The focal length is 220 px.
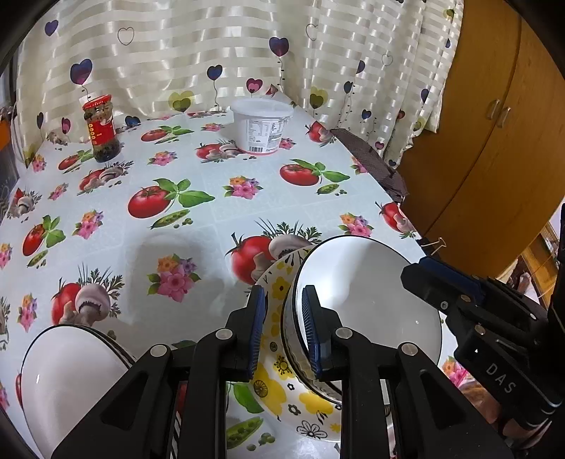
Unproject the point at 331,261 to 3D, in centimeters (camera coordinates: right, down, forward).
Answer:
(3.4, 1.7, 14.6)

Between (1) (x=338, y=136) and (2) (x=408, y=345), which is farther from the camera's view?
(1) (x=338, y=136)

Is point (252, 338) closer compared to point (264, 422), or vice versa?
point (252, 338)

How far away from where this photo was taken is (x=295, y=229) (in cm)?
27.9

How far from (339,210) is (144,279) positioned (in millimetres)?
277

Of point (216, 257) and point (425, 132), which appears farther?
point (425, 132)

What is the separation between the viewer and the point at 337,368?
0.07 meters

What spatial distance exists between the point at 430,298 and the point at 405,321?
47mm

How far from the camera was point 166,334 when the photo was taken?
0.17 m

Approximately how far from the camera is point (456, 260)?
2.458ft

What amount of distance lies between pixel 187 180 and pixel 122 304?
209mm

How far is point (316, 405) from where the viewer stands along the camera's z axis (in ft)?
0.44

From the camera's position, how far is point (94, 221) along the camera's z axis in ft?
0.74

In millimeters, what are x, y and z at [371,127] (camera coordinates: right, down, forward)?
(384, -465, 783)

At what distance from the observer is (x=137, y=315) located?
0.17 metres

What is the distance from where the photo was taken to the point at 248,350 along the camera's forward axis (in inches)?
2.86

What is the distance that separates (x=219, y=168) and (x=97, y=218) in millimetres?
216

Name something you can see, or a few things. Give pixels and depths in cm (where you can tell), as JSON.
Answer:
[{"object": "white plastic tub", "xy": [262, 124], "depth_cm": 33.3}, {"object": "red-lidded jar", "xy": [101, 129]}, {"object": "yellow-flowered plate", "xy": [282, 388], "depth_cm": 13.9}]
